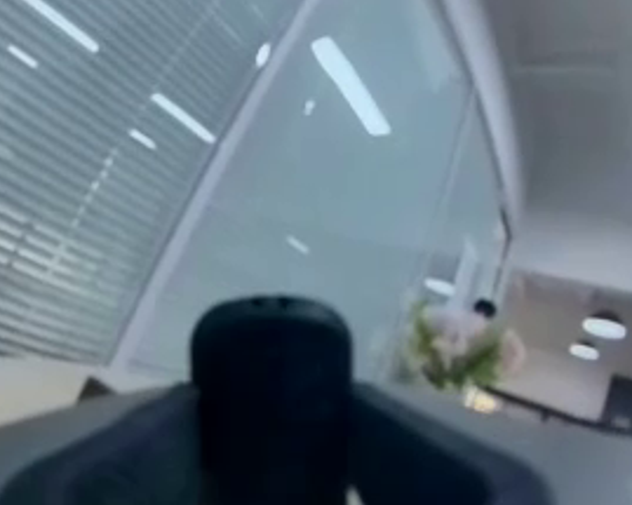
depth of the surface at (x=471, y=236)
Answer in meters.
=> ~2.038m
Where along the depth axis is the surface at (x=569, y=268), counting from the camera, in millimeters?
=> ~2912mm
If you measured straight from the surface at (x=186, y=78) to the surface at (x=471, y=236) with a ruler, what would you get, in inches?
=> ~74.1in
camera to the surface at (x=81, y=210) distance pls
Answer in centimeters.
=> ~48.4cm
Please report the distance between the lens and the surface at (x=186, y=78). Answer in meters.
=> ~0.562m
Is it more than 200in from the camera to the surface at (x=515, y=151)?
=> no
